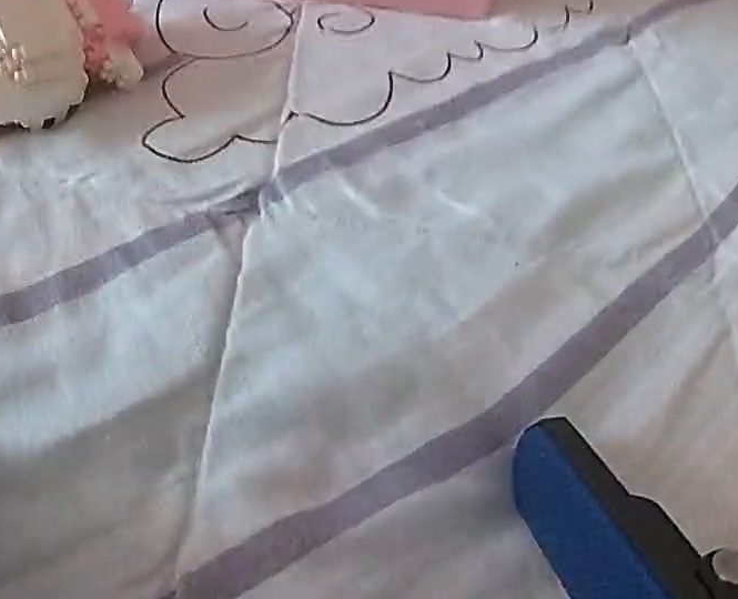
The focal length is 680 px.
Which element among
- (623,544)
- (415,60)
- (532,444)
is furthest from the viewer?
(415,60)

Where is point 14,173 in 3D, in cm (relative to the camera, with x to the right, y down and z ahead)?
(-7.9, -2.8, 13.8)

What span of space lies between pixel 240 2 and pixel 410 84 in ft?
0.20

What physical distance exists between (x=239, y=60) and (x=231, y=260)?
6.8cm

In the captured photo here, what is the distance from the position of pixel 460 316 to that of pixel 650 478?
0.157ft

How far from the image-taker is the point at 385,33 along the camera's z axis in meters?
0.19

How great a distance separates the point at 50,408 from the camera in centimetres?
10.8

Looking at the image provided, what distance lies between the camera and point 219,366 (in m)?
0.12

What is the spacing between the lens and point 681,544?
0.08 m

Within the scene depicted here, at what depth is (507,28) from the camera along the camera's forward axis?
0.640 ft

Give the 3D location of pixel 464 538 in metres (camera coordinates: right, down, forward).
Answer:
(0.016, 0.038, 0.104)

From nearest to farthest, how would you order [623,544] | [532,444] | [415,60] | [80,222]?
[623,544] → [532,444] → [80,222] → [415,60]

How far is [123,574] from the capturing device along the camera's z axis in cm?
9.4

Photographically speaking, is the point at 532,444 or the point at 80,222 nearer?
the point at 532,444

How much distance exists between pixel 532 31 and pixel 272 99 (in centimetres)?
8.9

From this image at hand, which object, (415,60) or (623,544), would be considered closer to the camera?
(623,544)

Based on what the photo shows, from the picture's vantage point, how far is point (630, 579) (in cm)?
7.7

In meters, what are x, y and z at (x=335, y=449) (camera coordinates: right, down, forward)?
(-0.005, 0.025, 0.111)

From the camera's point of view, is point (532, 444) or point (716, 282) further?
point (716, 282)

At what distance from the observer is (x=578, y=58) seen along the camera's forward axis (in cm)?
19.0

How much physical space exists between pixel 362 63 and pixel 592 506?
129 mm

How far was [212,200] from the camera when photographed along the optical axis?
140 mm

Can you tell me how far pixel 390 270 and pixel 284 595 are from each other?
0.07 m
